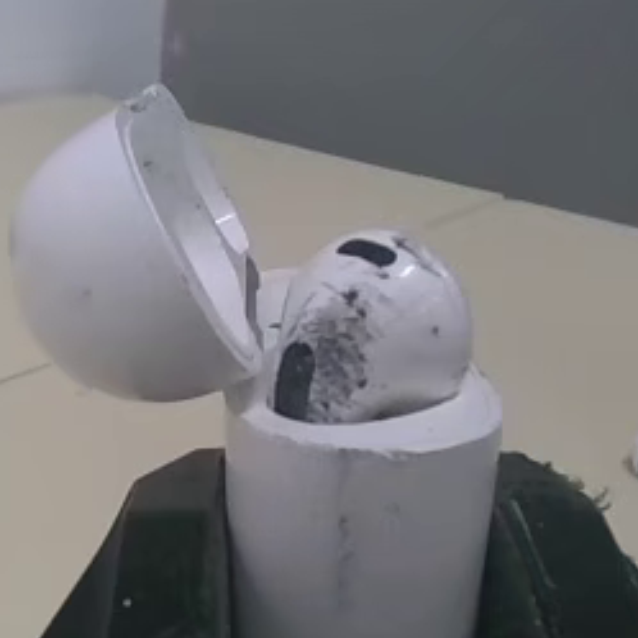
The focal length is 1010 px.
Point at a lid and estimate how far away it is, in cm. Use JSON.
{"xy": [134, 272], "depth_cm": 6.8}
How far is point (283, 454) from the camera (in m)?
0.070
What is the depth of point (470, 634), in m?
0.077
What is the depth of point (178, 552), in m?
0.072
